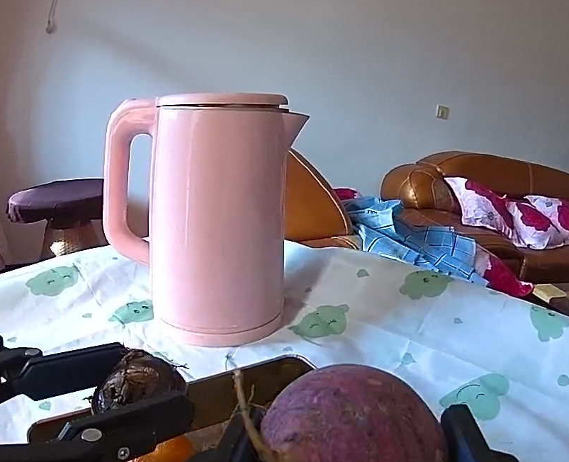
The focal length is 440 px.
The real-world distance between point (397, 424) and point (463, 149) is approximately 3.13 m.
Point (522, 84) has a depth from the camera of 2.88 m.
Point (397, 424) and point (463, 149) differ in depth, and the closer of them is point (397, 424).
Point (472, 110) has a depth from the camera of 2.84 m.
The depth at point (541, 105) is 2.97 m.
Of point (528, 47) and point (154, 60), the shallower in depth is point (154, 60).
